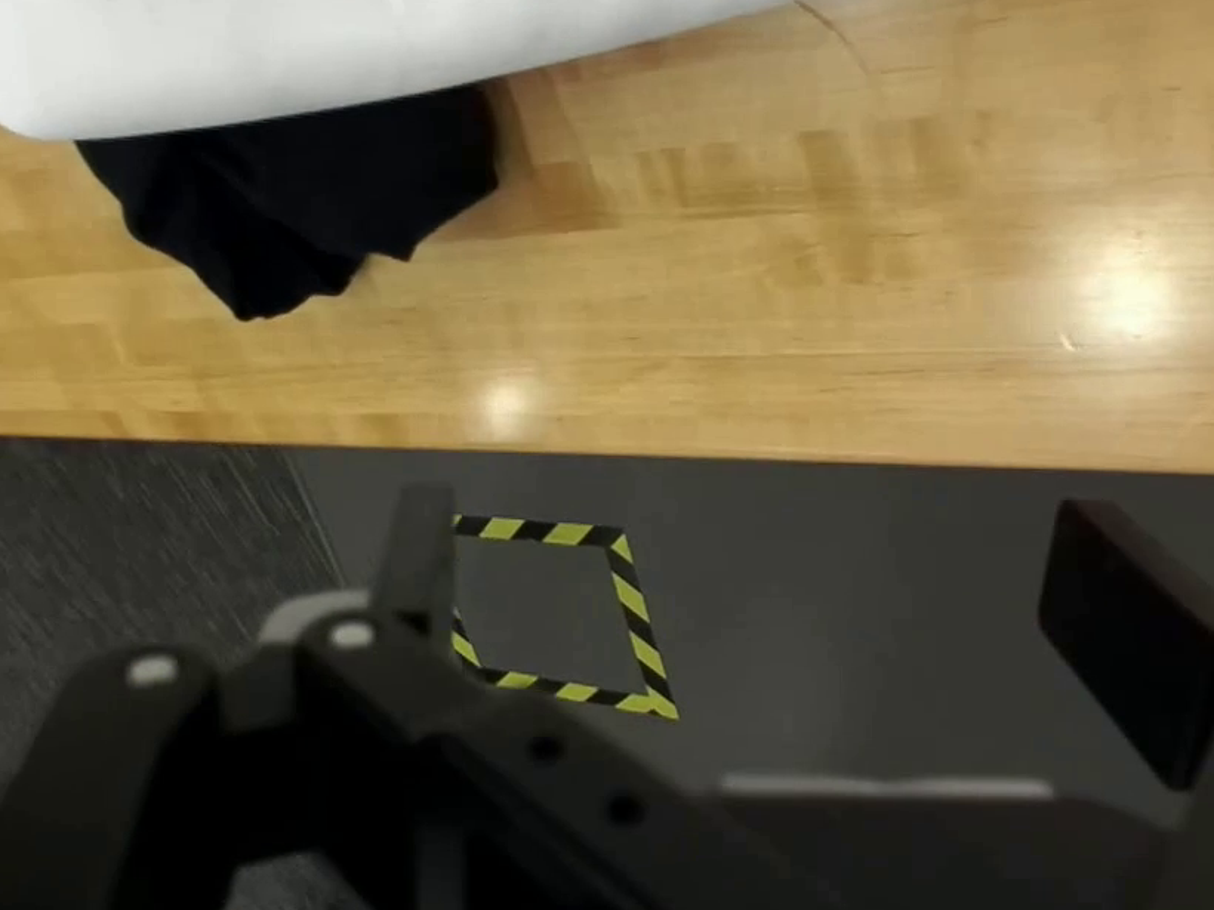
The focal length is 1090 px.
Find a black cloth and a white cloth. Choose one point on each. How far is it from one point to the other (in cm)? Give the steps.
Black cloth: at (283, 197), depth ≈ 37.6 cm
White cloth: at (113, 8), depth ≈ 31.5 cm
Gap across the image ≈ 5.4 cm
Depth gap = 37.6 - 31.5 = 6.1 cm
Distance = √(gap across the image² + depth gap²) = √(5.4² + 6.1²) = 8.1 cm
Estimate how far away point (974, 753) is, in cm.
169.0
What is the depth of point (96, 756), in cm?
9.2
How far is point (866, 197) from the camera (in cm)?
33.7
